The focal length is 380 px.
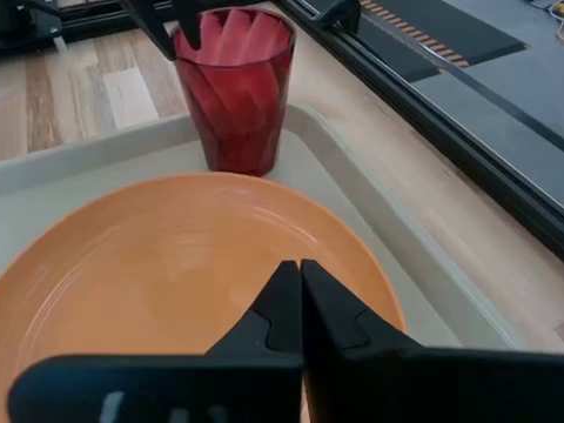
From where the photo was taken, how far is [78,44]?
20.40 inches

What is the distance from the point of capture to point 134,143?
1.163 feet

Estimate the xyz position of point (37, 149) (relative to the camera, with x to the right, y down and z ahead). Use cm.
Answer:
(-24.8, -6.3, 36.7)

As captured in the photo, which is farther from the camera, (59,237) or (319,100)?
(319,100)

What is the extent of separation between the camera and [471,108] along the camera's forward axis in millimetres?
2160

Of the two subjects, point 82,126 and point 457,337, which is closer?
point 457,337

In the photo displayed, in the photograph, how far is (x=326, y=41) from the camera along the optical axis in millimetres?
517

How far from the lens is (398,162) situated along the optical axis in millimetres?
366

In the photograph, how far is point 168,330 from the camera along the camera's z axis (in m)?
0.241

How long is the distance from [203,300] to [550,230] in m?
0.262

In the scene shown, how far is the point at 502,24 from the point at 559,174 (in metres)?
1.557

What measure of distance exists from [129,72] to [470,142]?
0.394m

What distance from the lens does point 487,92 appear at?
2.273 m

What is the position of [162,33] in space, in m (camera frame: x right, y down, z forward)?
(-0.075, -0.112, 0.236)

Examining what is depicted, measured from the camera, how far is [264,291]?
83mm

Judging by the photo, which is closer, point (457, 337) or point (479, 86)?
point (457, 337)

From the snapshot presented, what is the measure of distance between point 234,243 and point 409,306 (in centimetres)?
12.7

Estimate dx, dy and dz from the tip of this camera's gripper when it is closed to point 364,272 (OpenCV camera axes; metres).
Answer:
(0.051, 0.019, 0.140)

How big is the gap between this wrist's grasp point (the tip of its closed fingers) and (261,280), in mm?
153

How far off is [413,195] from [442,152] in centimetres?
7.0

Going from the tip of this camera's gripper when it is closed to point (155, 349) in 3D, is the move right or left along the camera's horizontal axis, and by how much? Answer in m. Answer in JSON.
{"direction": "left", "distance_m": 0.080}

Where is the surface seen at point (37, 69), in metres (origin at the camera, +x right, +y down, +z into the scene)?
(-0.320, -0.185, 0.474)

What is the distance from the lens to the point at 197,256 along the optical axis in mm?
277

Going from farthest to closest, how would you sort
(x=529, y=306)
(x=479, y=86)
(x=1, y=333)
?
1. (x=479, y=86)
2. (x=529, y=306)
3. (x=1, y=333)

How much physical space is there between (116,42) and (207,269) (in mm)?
415

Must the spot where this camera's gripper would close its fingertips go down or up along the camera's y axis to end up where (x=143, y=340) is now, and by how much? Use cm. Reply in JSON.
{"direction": "down", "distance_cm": 6.3}

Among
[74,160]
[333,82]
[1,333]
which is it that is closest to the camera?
[1,333]
